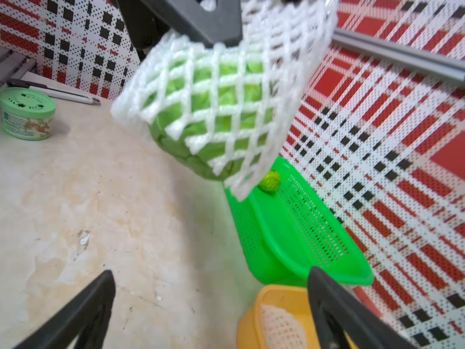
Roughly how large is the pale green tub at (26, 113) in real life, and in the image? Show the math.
Real size ~ 8.5 cm
Edges: (19, 138), (29, 88)
Size in the image = sqrt((29 - 19)**2 + (138 - 88)**2) = 51 px
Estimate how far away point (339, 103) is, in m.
0.598
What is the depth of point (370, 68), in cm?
54.0
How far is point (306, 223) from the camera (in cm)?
50.3
